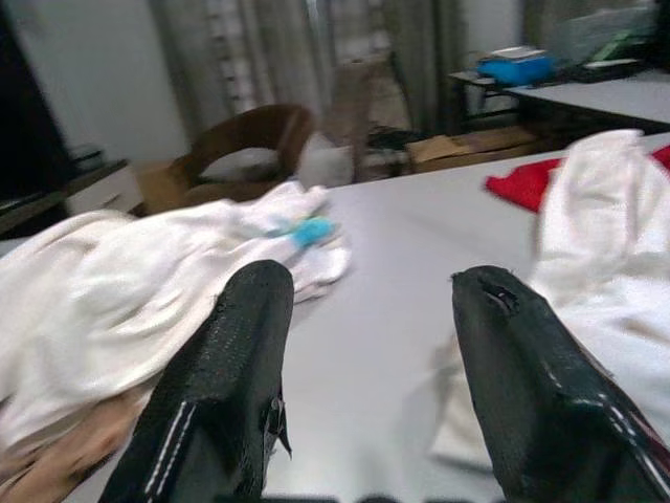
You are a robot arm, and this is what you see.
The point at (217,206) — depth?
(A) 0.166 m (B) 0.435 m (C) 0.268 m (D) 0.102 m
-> (B) 0.435 m
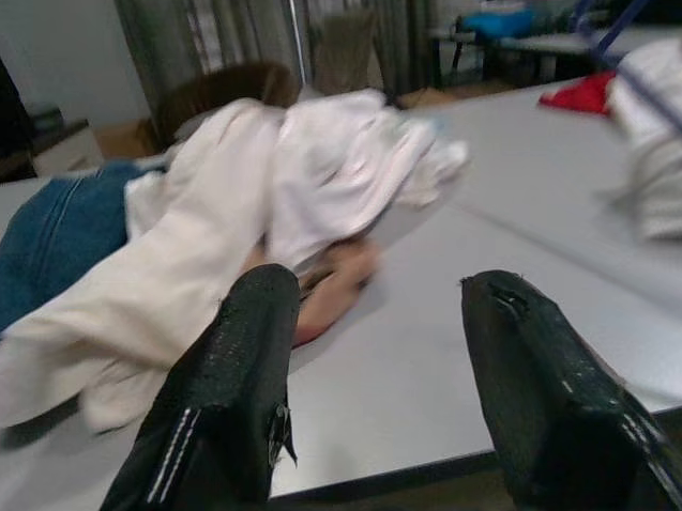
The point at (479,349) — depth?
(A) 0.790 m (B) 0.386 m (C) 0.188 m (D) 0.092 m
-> (D) 0.092 m
